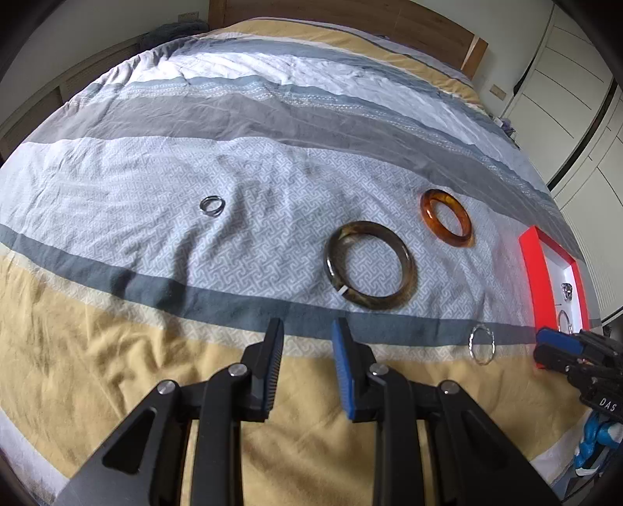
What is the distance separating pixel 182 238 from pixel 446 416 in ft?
0.624

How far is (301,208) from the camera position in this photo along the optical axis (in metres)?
0.198

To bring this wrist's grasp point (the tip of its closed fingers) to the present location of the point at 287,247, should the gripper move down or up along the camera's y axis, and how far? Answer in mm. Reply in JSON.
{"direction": "up", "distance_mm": 46}

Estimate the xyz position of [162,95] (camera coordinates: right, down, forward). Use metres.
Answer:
(-0.267, -0.305, 0.297)

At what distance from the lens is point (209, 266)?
161 mm

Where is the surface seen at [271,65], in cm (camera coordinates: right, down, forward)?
(-9.0, -48.5, 43.8)

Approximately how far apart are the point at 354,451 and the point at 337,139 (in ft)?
1.032

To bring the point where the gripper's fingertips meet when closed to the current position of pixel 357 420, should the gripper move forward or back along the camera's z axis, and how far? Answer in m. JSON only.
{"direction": "back", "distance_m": 0.065}

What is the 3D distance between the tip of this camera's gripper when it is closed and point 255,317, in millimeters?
41

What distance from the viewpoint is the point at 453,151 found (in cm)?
36.3

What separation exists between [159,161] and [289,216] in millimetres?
161

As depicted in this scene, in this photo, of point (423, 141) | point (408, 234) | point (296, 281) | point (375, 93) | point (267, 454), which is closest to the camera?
point (267, 454)

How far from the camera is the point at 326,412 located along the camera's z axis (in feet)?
0.422

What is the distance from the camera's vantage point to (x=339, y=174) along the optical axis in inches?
9.17

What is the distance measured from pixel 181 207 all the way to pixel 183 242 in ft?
0.126

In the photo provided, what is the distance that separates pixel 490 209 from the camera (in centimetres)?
28.0

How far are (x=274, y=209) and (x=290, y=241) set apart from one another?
0.109 ft

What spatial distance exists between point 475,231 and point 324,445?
0.281 meters

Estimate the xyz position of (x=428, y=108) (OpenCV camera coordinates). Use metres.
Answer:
(0.331, -0.420, 0.495)

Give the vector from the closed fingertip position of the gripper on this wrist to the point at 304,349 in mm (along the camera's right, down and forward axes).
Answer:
(-2, 22, 17)

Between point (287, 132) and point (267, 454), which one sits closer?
point (267, 454)

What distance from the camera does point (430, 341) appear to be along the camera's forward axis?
0.164m

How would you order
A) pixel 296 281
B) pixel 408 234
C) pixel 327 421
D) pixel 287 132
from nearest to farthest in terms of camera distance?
1. pixel 327 421
2. pixel 296 281
3. pixel 408 234
4. pixel 287 132

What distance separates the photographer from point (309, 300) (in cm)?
16.5

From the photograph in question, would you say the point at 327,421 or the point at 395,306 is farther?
the point at 395,306

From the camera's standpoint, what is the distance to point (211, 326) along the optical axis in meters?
0.145

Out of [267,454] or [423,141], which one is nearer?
[267,454]
